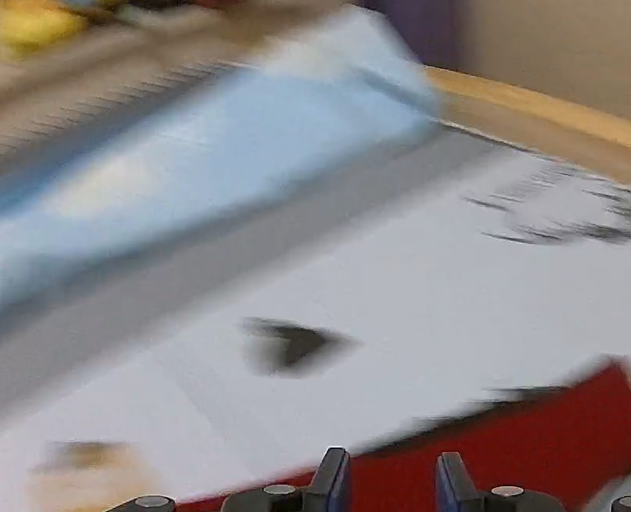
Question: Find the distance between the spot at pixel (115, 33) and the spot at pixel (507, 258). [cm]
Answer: 96.9 cm.

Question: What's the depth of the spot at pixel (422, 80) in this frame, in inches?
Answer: 26.2 in.

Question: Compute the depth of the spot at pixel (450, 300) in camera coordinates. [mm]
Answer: 403 mm.

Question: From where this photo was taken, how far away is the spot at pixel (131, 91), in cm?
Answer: 111.9 cm.

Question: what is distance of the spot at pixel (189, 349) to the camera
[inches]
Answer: 15.9 in.

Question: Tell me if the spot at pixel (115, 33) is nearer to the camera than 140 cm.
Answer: Yep.

